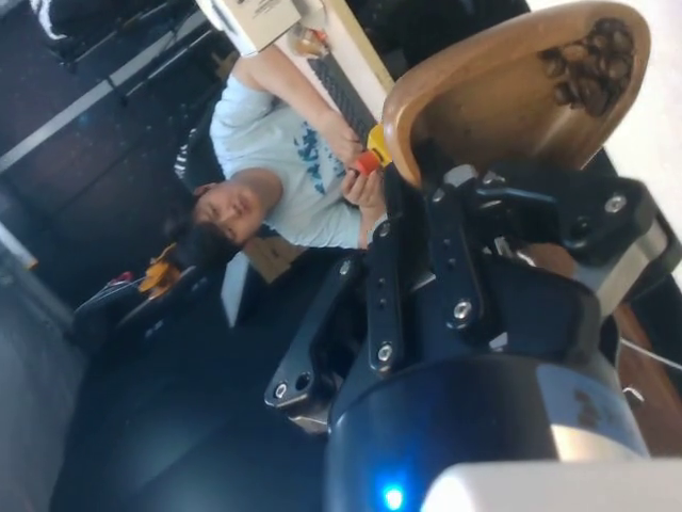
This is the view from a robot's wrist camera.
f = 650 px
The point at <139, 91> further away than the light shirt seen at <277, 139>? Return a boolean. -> True
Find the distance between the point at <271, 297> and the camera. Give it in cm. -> 330cm
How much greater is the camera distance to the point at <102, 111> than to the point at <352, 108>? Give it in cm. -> 294cm
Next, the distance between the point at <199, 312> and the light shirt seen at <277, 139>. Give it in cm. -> 227cm
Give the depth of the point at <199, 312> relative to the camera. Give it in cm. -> 377cm
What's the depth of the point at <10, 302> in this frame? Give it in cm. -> 388cm
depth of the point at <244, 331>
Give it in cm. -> 315cm
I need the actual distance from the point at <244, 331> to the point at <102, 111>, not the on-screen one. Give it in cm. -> 200cm
